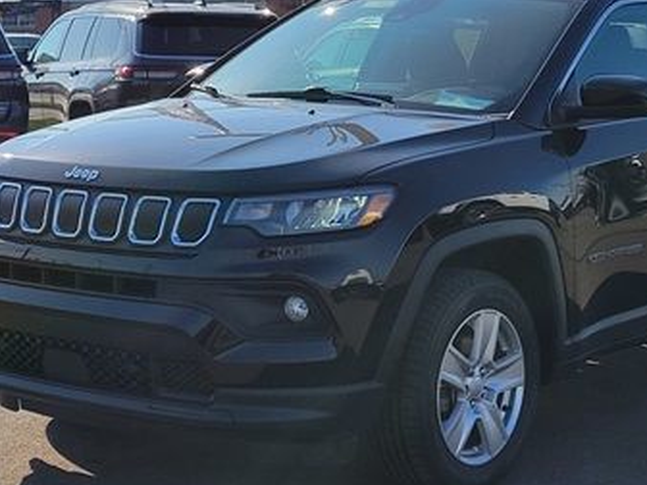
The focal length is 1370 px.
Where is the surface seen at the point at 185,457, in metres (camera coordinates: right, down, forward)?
(-0.51, 0.80, 5.14)

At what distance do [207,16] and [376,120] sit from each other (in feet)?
27.9

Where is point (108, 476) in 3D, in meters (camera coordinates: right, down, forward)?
(-0.76, 0.83, 4.91)

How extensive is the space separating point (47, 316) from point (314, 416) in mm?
937

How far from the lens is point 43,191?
452 cm

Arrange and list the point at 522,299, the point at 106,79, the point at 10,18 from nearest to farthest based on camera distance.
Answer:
the point at 522,299
the point at 106,79
the point at 10,18

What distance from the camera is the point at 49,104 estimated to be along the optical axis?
14.1 m

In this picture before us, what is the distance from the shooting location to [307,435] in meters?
4.17

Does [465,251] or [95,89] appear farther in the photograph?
[95,89]

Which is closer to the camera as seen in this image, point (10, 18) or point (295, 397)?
point (295, 397)

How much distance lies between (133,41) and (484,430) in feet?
28.6

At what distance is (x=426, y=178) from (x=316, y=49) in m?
1.58

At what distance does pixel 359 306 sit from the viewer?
4.19 meters

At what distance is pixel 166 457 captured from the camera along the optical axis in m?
5.14

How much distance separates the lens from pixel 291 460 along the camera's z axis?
5091 millimetres

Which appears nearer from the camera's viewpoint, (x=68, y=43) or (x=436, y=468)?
(x=436, y=468)

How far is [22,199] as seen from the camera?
4572mm

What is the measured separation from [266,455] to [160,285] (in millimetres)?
1227

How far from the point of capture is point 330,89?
538cm

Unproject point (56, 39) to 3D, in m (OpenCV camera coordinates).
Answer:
(-2.79, -2.12, 14.34)

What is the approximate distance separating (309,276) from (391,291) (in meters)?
0.30

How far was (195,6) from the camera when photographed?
1326 centimetres

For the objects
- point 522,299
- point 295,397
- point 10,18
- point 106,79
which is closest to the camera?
point 295,397
